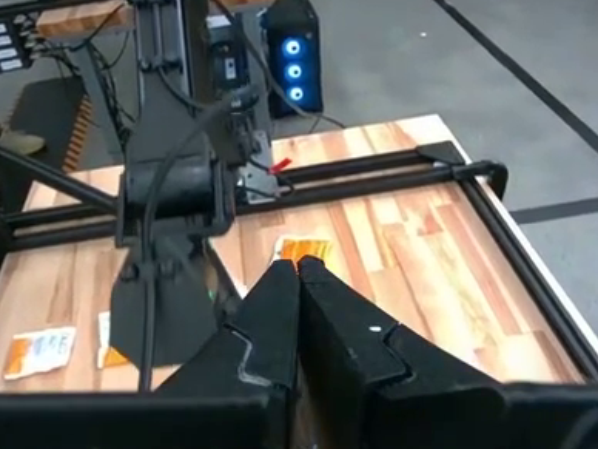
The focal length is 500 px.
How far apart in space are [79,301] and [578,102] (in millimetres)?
2471

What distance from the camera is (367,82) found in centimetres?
268.6

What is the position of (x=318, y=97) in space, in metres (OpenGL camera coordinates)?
(0.089, 0.614, -2.427)

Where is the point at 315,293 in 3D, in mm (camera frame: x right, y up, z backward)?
(3, -12, -88)

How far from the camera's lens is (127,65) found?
263.0 cm

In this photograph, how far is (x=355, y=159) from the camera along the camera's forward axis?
32.97 inches

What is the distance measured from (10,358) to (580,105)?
2.551m

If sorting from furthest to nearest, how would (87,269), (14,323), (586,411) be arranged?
(87,269)
(14,323)
(586,411)

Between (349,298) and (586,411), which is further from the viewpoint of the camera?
(349,298)

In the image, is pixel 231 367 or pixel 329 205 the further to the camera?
pixel 329 205

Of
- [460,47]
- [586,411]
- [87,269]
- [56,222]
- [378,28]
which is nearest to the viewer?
[586,411]

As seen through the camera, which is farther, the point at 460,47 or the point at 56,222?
the point at 460,47

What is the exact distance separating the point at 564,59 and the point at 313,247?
258.5 centimetres

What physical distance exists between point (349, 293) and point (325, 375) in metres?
0.015

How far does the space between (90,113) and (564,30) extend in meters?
2.725

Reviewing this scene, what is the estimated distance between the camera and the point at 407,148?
86.8 centimetres

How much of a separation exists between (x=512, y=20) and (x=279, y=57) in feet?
5.518

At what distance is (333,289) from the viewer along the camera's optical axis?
9.1cm

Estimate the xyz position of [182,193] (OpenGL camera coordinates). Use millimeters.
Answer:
(-83, 22, -352)

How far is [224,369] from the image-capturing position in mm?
62

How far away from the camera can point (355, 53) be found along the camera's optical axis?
295.0 cm

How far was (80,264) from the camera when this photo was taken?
2.400 feet

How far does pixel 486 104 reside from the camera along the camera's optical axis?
2.464m
